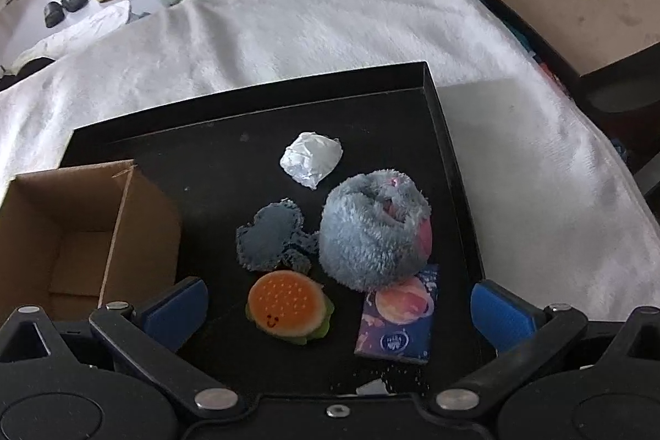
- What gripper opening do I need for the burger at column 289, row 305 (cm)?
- Around 5.8 centimeters across.
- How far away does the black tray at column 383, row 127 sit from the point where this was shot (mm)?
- 360 millimeters from the camera.
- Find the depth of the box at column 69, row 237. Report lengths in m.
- Roughly 0.323 meters from the viewpoint.
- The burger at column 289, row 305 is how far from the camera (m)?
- About 0.257 meters from the camera.
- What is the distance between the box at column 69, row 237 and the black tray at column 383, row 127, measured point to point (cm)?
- About 31.3 centimeters.
